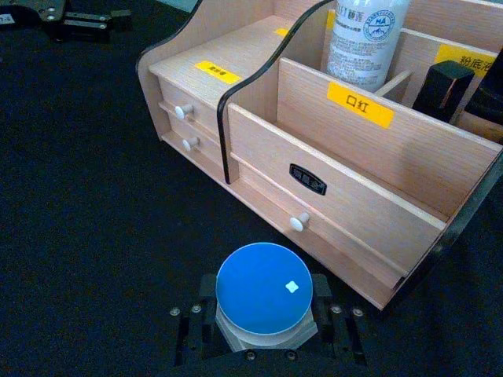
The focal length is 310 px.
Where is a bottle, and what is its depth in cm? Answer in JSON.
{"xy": [367, 27], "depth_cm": 19.0}
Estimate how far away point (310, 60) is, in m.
0.272
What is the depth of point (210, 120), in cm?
26.2
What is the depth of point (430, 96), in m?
0.198
